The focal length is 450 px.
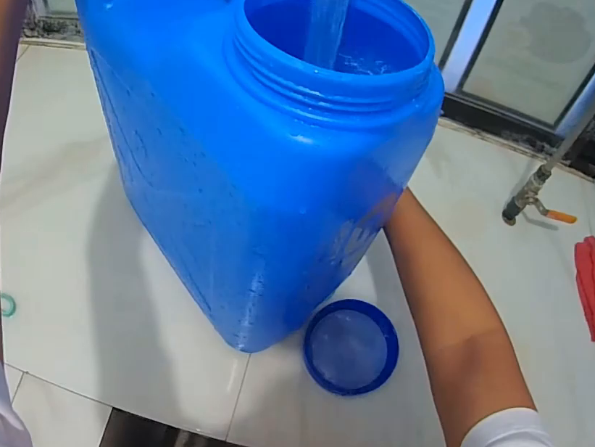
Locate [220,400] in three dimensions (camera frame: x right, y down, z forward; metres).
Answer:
(-0.087, 0.215, 0.506)

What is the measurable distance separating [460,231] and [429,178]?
0.103 m

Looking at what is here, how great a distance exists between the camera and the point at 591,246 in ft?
2.341

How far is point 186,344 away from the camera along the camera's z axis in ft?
1.772

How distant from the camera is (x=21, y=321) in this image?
19.65 inches

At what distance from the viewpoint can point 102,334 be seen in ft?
1.696

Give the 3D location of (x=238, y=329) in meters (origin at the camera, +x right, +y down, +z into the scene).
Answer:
(-0.065, 0.119, 0.489)

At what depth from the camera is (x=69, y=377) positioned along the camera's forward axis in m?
0.477

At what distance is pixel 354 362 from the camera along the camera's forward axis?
54.3 cm

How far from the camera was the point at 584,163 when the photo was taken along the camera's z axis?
2.713ft

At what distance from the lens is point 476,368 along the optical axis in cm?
30.3

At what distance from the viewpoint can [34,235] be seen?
1.836 ft

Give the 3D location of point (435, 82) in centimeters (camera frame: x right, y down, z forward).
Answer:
(8.6, -8.4, 25.2)
